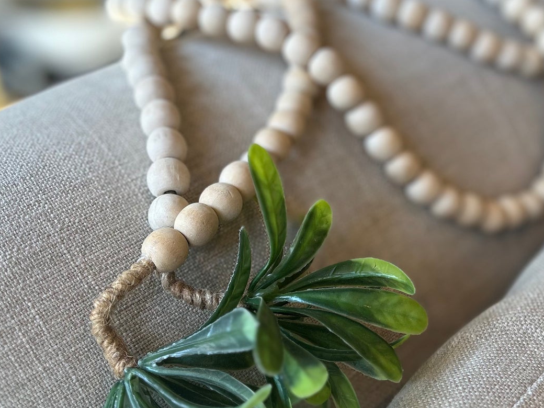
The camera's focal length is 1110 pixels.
> the faux greenery tassel near (221, 403) or the wood bead garland near (320, 67) nearer to camera
Tell me briefly.
The faux greenery tassel, by the look of it.
